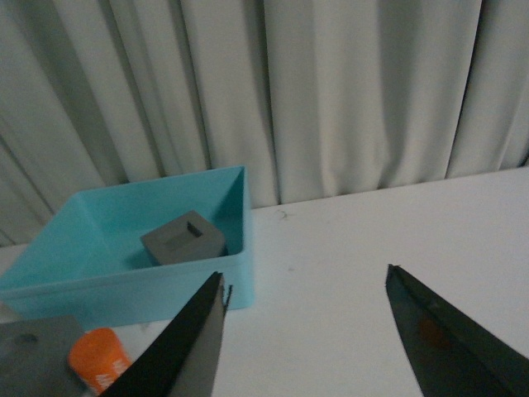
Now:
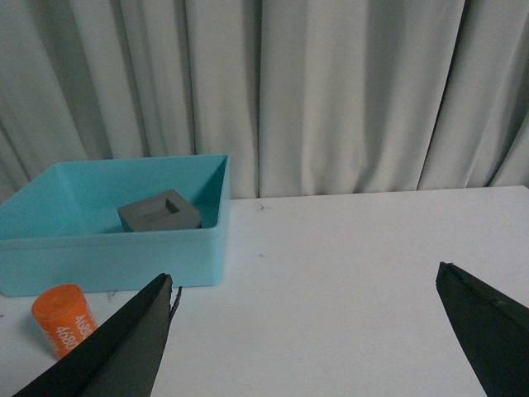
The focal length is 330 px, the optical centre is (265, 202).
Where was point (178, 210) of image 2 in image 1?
[201, 234]
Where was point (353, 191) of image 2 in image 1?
[377, 187]
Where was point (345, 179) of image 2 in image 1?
[369, 176]
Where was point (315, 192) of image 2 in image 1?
[337, 192]
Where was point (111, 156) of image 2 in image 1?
[128, 180]
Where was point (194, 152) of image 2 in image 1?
[209, 164]
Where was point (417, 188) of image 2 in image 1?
[446, 177]
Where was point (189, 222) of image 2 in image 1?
[214, 246]
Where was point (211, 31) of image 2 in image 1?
[214, 43]
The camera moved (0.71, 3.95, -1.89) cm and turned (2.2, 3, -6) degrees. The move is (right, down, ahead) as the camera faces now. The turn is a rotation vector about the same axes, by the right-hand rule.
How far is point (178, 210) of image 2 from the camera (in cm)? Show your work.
In image 1: (201, 234)
Lens distortion: small
Without the rotation = (201, 234) rotated by (-2.2, -3, 6) degrees = (179, 239)
Shift in y = 239 - 210 = 29 px
Pixels from centre = 239 - 202 = 37 px
Depth = (focal length * move down - pixels from centre * move ahead) / shift = (330 * 3.95 - 37 * (-1.89)) / 29 = (1303.5 - (-69.93)) / 29 = 1373.43 / 29 = 47.4 cm
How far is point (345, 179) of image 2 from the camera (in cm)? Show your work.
In image 1: (369, 176)
Lens distortion: small
Without the rotation = (369, 176) rotated by (-2.2, -3, 6) degrees = (352, 199)
Shift in y = 199 - 179 = 20 px
Pixels from centre = 199 - 202 = -3 px
Depth = (focal length * move down - pixels from centre * move ahead) / shift = (330 * 3.95 - (-3) * (-1.89)) / 20 = (1303.5 - 5.67) / 20 = 1297.83 / 20 = 64.9 cm
